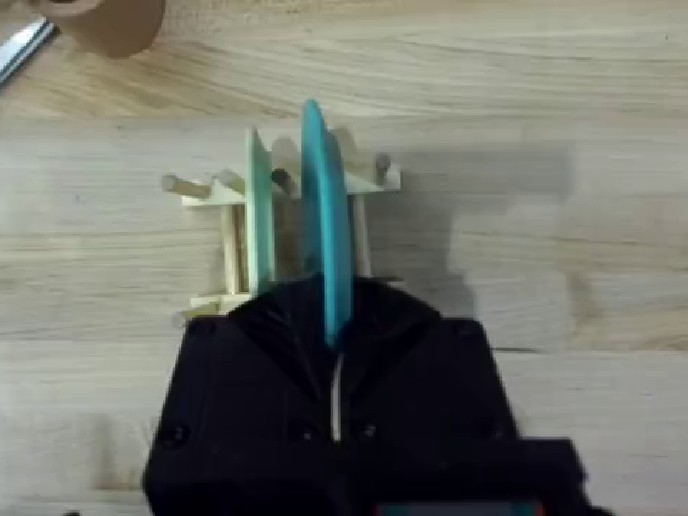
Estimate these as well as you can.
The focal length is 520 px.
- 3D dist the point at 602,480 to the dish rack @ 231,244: 10.1in
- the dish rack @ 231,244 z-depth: 12.0in
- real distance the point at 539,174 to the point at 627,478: 7.2in
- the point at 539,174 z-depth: 12.1in
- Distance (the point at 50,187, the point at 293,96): 6.2in
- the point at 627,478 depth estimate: 12.2in
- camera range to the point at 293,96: 12.3in
